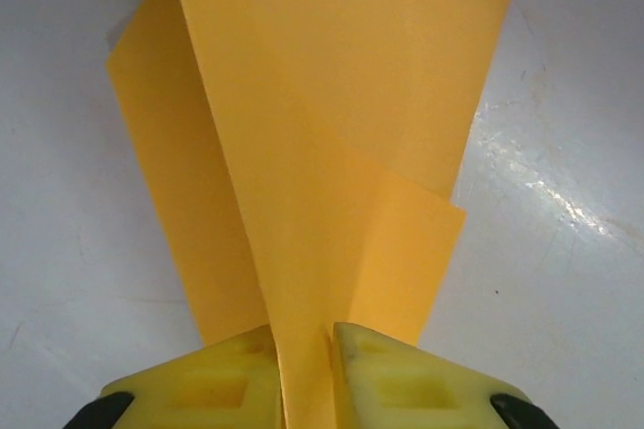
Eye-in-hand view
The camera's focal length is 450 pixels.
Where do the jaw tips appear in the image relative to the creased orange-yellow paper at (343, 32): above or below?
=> Below
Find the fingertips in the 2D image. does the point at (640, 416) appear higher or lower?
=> Lower
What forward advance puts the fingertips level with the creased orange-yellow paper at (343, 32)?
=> 6.0 cm
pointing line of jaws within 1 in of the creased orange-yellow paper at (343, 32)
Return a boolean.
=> False
